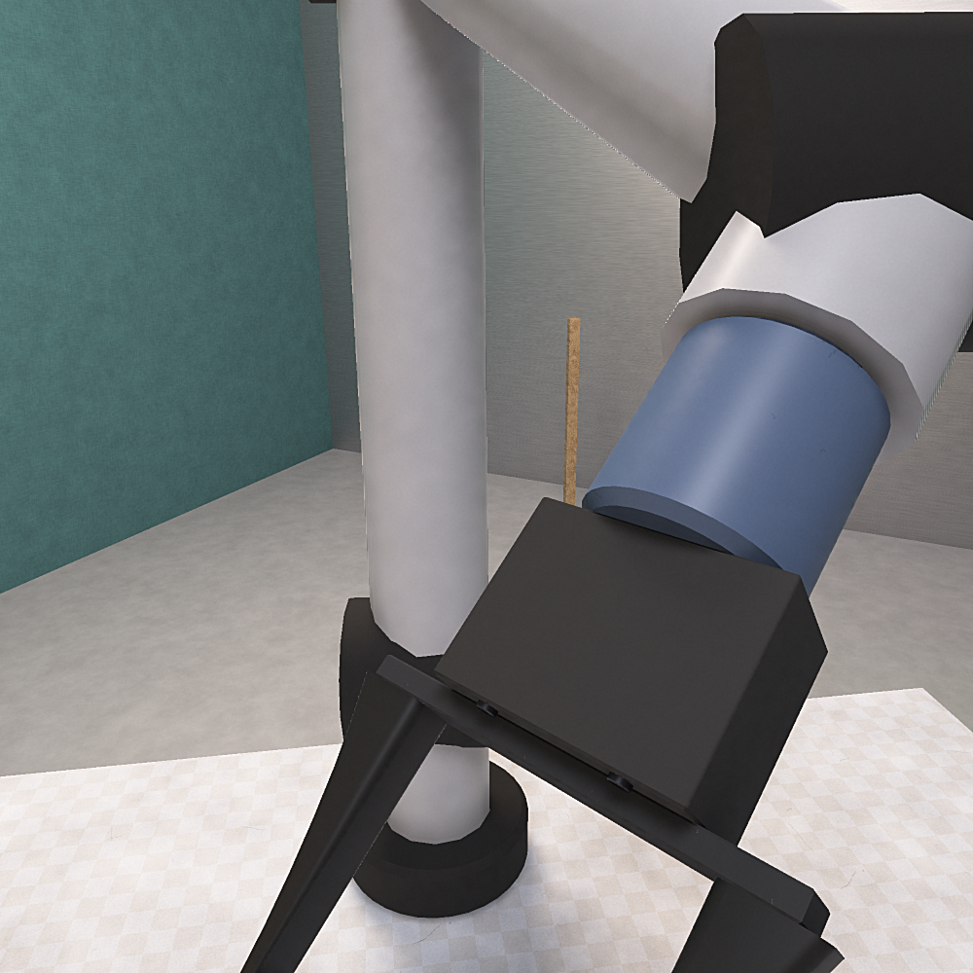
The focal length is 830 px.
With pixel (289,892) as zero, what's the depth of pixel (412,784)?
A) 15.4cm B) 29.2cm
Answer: B) 29.2cm
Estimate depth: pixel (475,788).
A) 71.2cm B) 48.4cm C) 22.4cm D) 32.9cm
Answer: B) 48.4cm
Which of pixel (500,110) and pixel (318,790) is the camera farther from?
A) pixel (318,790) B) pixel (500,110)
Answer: B) pixel (500,110)
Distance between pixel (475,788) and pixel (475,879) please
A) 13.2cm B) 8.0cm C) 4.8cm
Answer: C) 4.8cm
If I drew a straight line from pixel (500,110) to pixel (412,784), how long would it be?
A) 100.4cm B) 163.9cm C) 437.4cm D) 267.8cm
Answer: D) 267.8cm
